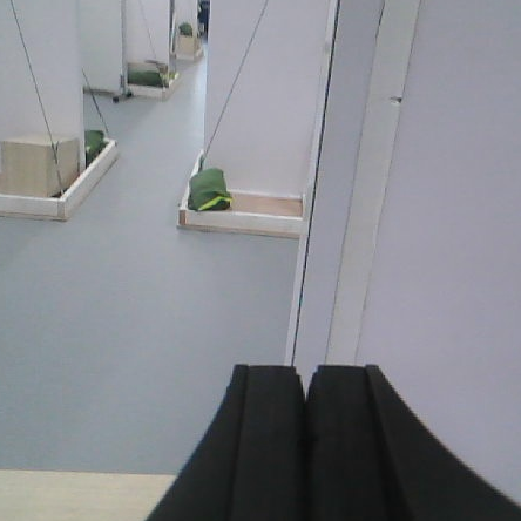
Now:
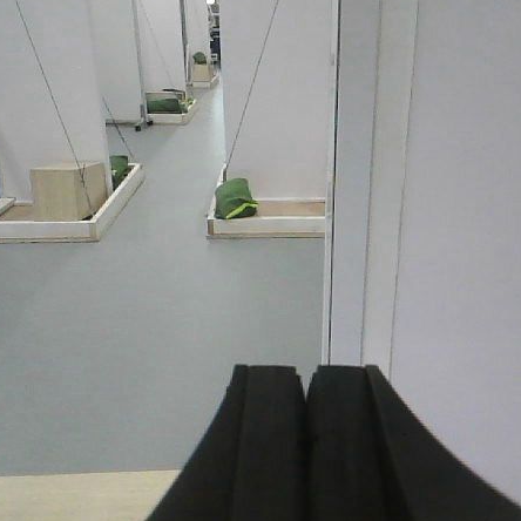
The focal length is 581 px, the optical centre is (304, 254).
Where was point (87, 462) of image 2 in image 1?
[37, 456]
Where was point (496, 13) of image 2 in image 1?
[472, 130]
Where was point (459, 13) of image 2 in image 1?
[437, 127]
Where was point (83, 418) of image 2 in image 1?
[37, 409]
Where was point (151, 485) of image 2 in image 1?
[101, 487]
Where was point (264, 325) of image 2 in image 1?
[227, 325]
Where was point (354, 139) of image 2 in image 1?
[327, 235]
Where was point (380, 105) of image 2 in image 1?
[355, 205]
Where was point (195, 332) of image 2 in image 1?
[157, 327]
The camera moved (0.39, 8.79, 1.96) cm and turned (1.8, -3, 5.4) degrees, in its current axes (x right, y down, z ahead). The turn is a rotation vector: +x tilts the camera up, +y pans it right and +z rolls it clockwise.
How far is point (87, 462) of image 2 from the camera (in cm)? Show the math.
Match in image 1: (37, 456)
Lens distortion: small
With the camera's turn undone = (37, 456) rotated by (-1.8, 3, -5.4) degrees = (91, 495)
Disparity in y = 495 - 462 = 33 px
Pixels from centre = 495 - 254 = 241 px
Depth = (focal length × move down - pixels from centre × move ahead) / disparity = (581 × 8.79 - 241 × 1.96) / 33 = (5106.99 - 472.36) / 33 = 4634.63 / 33 = 140.4 cm
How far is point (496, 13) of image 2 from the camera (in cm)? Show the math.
Match in image 1: (472, 130)
Lens distortion: small
With the camera's turn undone = (472, 130) rotated by (-1.8, 3, -5.4) degrees = (492, 130)
Disparity in y = 130 - 13 = 117 px
Pixels from centre = 130 - 254 = -124 px
Depth = (focal length × move down - pixels from centre × move ahead) / disparity = (581 × 8.79 - (-124) × 1.96) / 117 = (5106.99 - (-243.04)) / 117 = 5350.03 / 117 = 45.7 cm
